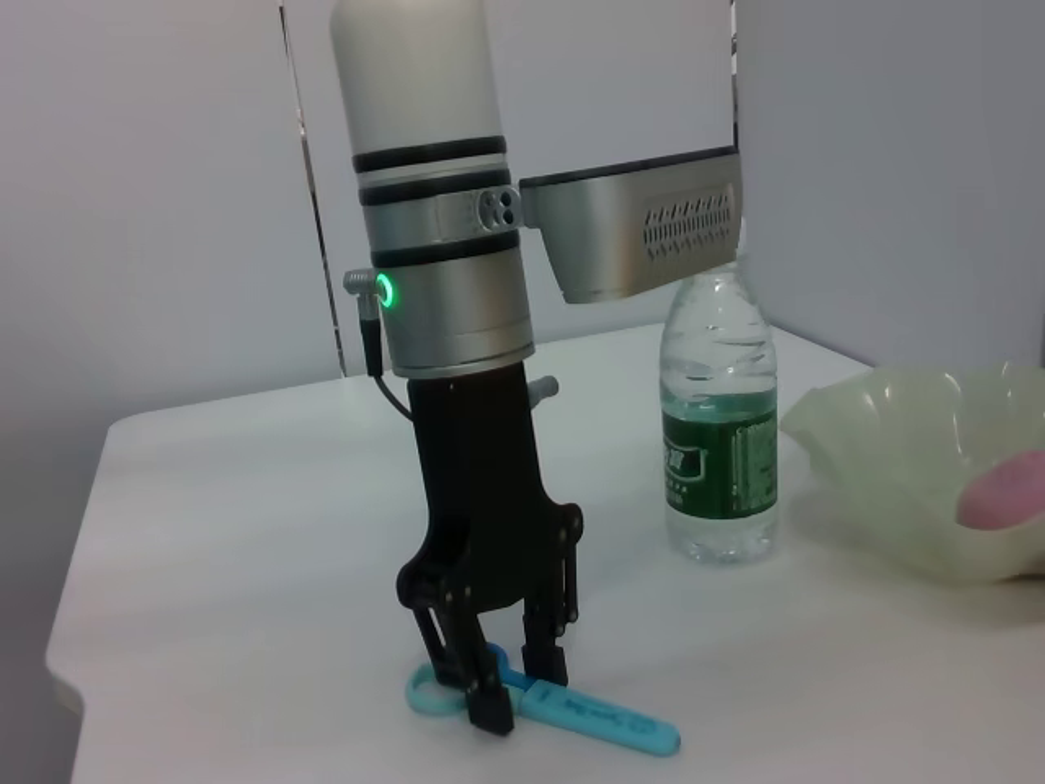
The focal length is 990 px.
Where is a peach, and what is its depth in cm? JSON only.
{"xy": [1004, 492], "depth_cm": 48.5}
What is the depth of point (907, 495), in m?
0.46
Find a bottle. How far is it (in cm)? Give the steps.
Pixel: (719, 422)
Opposite edges: (662, 414), (776, 414)
Span in pixels = 776 - 662 = 114 px
Real span: about 5.8 cm
Distance from the camera = focal length * real span / span in pixels = 990 * 5.8 / 114 = 50.4 cm
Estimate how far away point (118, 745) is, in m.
0.43
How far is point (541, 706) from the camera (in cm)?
41.4
